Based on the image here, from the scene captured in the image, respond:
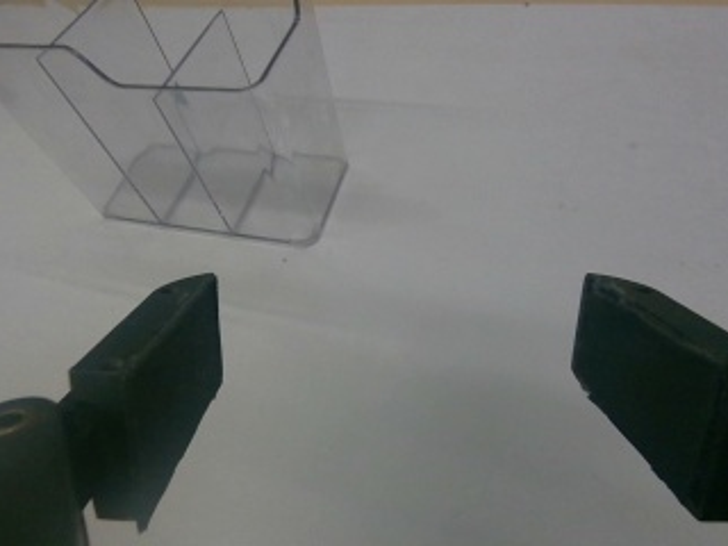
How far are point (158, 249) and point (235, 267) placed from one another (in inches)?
1.87

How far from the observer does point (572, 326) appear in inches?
7.52

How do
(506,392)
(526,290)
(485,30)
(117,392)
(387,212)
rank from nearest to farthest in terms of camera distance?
(117,392)
(506,392)
(526,290)
(387,212)
(485,30)

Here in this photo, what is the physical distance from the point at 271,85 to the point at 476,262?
110 mm

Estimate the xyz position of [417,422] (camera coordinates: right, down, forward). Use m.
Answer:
(0.019, 0.054, 0.179)

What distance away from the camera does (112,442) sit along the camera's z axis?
0.211 feet

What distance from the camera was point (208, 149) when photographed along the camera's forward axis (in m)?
0.20

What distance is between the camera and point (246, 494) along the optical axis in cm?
17.3

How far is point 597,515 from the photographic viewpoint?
0.15 m

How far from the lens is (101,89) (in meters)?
0.18

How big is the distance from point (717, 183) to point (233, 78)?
218mm

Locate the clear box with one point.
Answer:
[201, 126]

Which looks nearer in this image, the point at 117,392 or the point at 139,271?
the point at 117,392

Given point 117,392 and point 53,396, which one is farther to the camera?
point 53,396

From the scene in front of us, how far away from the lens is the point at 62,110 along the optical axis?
200 mm

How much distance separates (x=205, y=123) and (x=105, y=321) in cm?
10.9

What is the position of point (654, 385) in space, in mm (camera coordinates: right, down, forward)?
(44, 17, 76)

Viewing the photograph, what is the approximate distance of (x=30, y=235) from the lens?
27.1 centimetres
